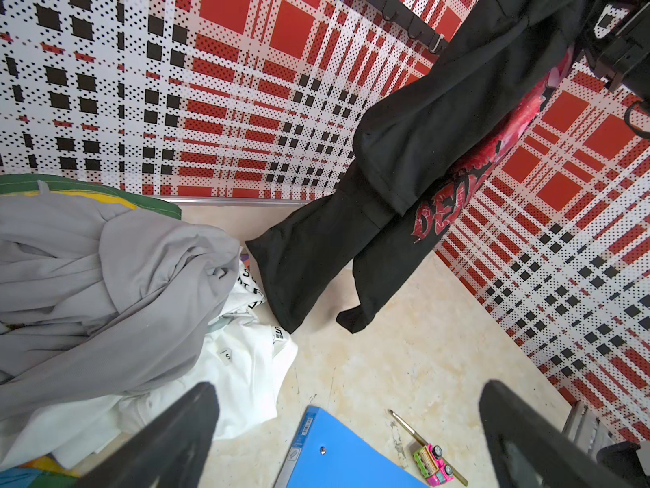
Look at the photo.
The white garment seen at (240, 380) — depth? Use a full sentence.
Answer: The camera sees the white garment seen at (240, 380) at a depth of 35.8 cm.
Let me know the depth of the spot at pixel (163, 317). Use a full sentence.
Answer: The camera is separated from the spot at pixel (163, 317) by 29.5 cm.
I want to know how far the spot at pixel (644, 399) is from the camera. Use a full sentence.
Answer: The spot at pixel (644, 399) sits 55.0 cm from the camera.
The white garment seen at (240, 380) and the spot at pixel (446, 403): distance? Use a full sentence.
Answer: Taking depth into account, the white garment seen at (240, 380) and the spot at pixel (446, 403) are 36.9 cm apart.
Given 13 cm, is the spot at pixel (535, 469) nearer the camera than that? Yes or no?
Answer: yes
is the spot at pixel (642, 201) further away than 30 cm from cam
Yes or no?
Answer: yes
